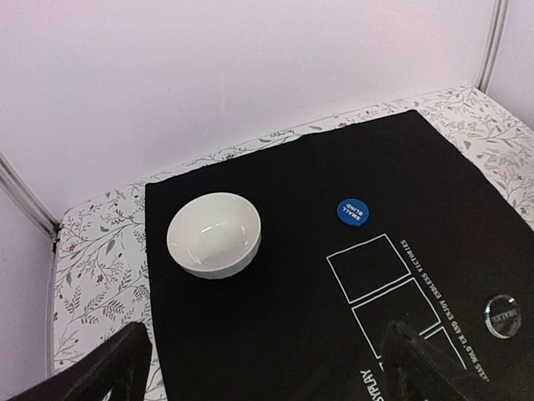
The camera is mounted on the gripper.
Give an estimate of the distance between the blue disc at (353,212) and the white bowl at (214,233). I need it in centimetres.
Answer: Straight line: 20 centimetres.
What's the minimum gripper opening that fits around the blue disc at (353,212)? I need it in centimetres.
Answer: My estimate is 5 centimetres.
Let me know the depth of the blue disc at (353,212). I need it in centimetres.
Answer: The depth is 41 centimetres.
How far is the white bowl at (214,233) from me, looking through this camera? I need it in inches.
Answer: About 15 inches from the camera.
